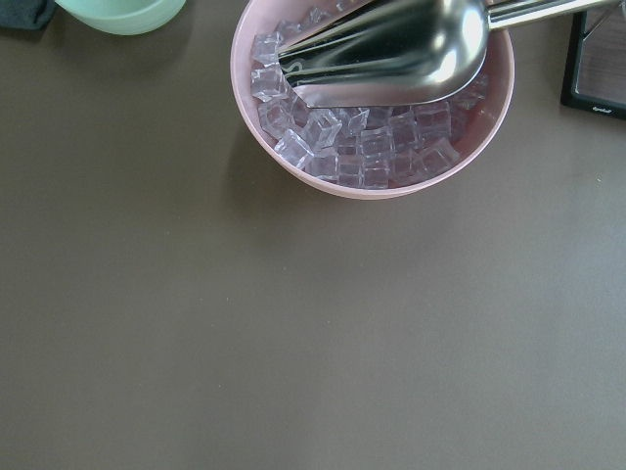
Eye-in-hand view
Operator: Which is the closer of the two, pixel x=469, y=149 or pixel x=599, y=336?
A: pixel x=469, y=149
B: pixel x=599, y=336
Robot: A
Operator: depth of pixel x=201, y=69
A: 29.2 centimeters
B: 14.0 centimeters
C: 20.2 centimeters
D: 42.3 centimeters
Robot: D
Operator: What's the depth to pixel x=209, y=118?
A: 84.6 centimeters
B: 173.5 centimeters
C: 41.2 centimeters
Robot: C
Operator: distance from camera to pixel x=570, y=132?
A: 22.1 centimeters
B: 40.9 centimeters
Robot: B
Operator: Checking: how far is pixel x=39, y=99 from my camera right now?
A: 41.7 centimeters
B: 76.8 centimeters
Robot: A
Operator: What depth would a depth sensor at the camera report for pixel x=550, y=256?
A: 12.3 centimeters
B: 68.4 centimeters
C: 21.8 centimeters
D: 38.6 centimeters
Robot: D
